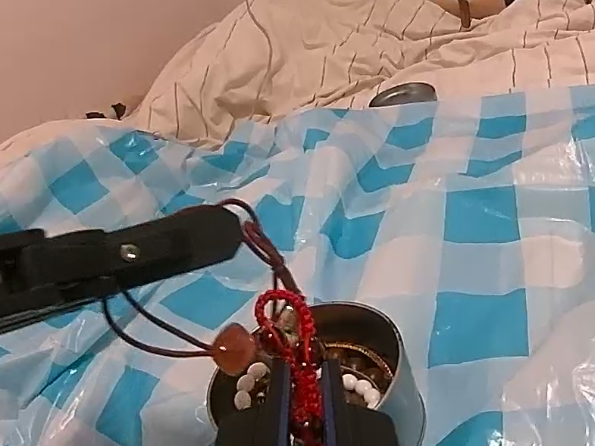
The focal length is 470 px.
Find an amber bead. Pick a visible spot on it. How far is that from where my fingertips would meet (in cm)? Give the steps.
Where the fingertips would meet: at (310, 390), depth ≈ 12.9 cm
Amber bead: at (229, 342), depth ≈ 16.3 cm
Forward = object depth - fingertip depth = 16.3 - 12.9 = 3.4 cm
Right of the fingertips ≈ -2.9 cm
Down from the fingertips ≈ -0.8 cm
Distance = √(forward² + right² + down²) = √(3.4² + (-2.9)² + (-0.8)²) = 4.5 cm
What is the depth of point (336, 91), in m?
0.787
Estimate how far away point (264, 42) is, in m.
0.835
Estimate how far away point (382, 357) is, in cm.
23.4
